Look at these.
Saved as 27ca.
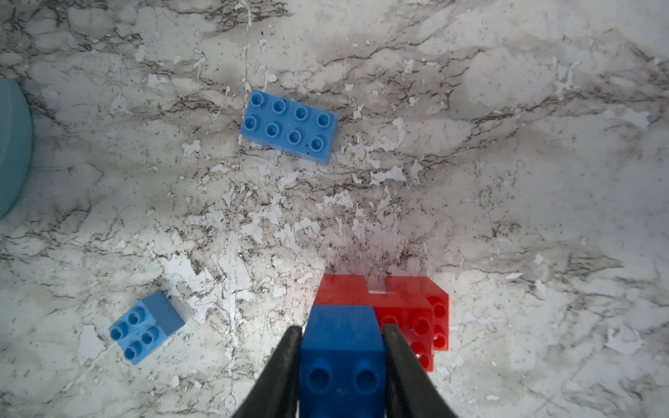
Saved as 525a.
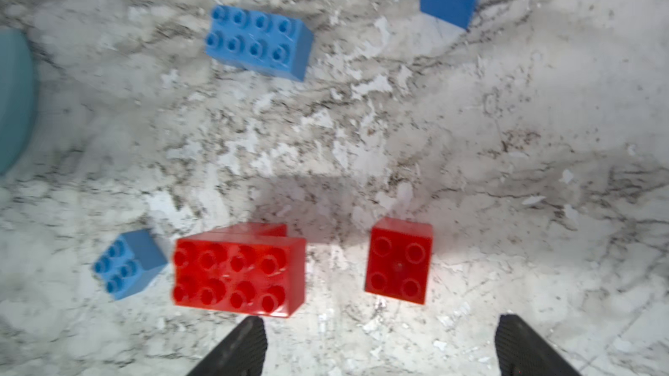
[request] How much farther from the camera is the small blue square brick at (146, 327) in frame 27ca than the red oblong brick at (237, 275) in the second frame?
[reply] 3.2 centimetres
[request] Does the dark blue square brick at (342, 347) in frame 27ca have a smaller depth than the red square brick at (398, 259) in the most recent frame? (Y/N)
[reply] Y
